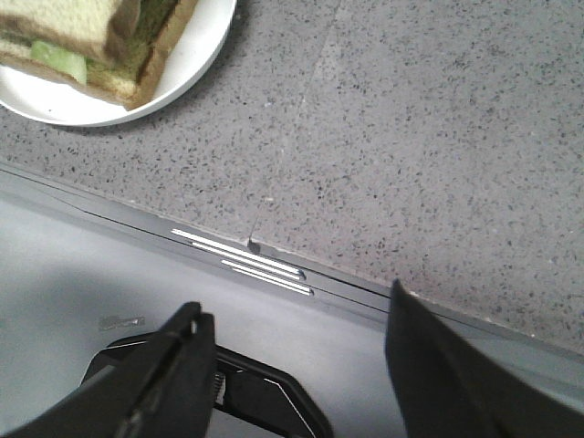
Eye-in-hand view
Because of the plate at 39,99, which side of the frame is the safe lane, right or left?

right

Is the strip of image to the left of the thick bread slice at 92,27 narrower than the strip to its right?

yes

